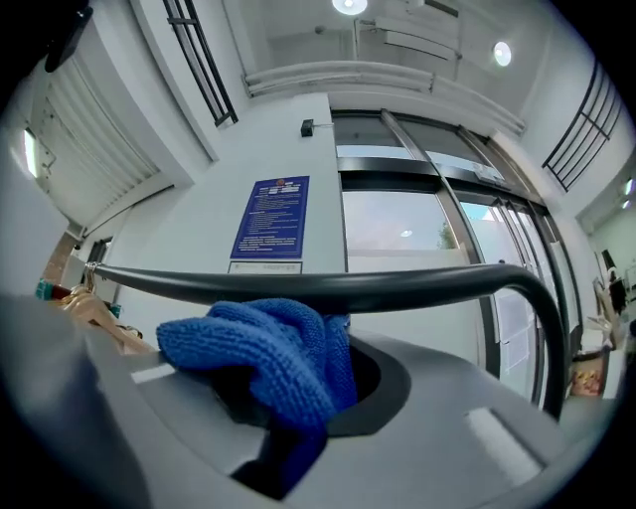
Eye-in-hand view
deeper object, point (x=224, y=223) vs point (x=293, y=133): point (x=293, y=133)
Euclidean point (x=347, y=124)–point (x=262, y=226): 233.6 centimeters
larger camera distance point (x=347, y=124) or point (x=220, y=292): point (x=347, y=124)
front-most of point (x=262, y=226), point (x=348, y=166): point (x=262, y=226)
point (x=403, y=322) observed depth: 67.5 centimeters
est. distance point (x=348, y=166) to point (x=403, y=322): 113.6 centimeters
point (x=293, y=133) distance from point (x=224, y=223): 87.0 centimeters
